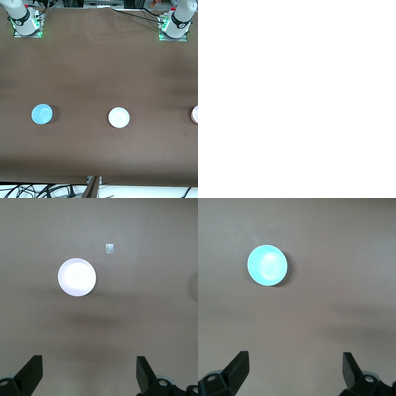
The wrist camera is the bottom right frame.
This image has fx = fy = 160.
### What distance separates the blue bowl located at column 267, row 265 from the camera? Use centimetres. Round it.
52 centimetres

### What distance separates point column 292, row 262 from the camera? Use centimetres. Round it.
52 centimetres

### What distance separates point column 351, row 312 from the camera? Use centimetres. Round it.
53 centimetres

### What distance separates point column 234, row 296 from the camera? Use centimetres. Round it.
56 centimetres

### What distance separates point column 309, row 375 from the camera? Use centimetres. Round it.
59 centimetres

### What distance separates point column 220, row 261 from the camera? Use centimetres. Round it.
54 centimetres

